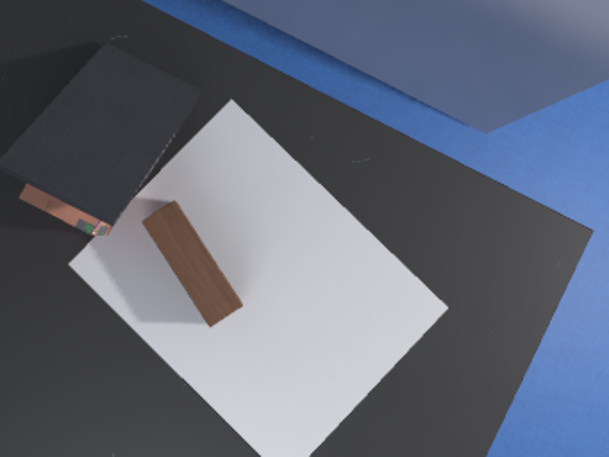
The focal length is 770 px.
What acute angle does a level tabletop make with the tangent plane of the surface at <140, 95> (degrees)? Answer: Around 39 deg.
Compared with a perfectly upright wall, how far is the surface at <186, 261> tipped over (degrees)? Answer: Around 90 deg.
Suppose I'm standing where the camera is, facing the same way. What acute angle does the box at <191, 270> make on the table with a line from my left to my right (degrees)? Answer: Around 57 deg.
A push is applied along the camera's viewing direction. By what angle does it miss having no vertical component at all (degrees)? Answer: Around 85 deg.
